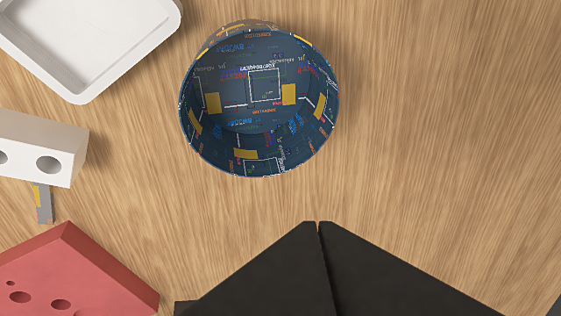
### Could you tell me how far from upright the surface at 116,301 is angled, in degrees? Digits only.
90

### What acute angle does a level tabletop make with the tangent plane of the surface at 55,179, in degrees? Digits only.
0

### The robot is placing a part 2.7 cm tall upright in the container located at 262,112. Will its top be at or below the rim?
yes

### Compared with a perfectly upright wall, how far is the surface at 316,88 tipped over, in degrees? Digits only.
7

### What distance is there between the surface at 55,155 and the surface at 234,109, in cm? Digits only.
13.3

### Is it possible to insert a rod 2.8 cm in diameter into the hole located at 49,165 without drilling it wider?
no

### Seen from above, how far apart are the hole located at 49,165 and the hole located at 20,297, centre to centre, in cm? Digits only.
17.8

